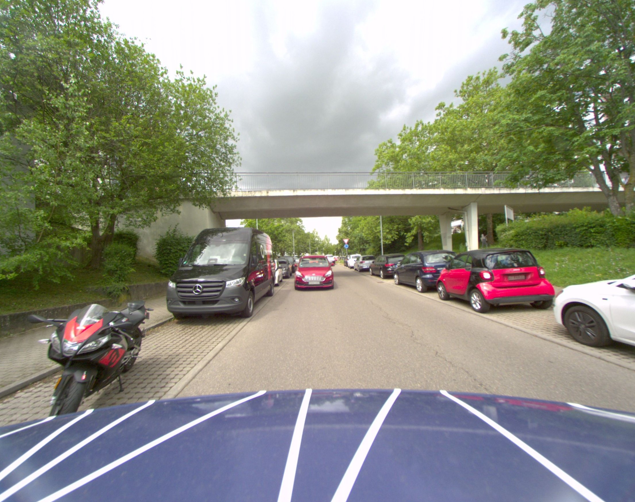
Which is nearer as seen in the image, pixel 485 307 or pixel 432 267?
pixel 485 307

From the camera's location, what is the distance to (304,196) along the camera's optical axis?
17.0m

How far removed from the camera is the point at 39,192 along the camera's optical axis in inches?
263

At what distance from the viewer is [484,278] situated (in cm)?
636

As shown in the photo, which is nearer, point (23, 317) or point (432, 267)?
point (23, 317)

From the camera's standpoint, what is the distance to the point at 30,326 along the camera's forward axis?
5.64 metres

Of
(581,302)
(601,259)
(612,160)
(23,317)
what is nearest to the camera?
(581,302)

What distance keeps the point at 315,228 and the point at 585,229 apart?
67.7 metres

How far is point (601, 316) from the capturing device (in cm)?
381

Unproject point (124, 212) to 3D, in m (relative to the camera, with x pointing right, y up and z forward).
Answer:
(-7.02, 1.39, 9.31)

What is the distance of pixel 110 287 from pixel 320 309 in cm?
714

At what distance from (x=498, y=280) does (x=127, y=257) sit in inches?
453

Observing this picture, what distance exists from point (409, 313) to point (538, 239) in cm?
921

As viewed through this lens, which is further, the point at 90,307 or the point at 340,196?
the point at 340,196

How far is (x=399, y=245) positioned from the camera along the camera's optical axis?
135 feet

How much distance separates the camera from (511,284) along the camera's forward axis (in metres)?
6.20

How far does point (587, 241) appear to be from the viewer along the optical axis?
34.1 feet

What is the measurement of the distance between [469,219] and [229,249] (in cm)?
1842

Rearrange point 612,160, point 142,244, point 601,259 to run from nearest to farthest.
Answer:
point 601,259 < point 612,160 < point 142,244

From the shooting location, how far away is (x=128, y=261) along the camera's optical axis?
9.35 metres

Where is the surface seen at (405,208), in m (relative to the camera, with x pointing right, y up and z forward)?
(6.38, 3.13, 19.54)

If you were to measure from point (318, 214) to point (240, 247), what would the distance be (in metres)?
14.1

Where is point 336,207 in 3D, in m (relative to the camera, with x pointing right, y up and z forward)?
(1.23, 3.01, 18.40)
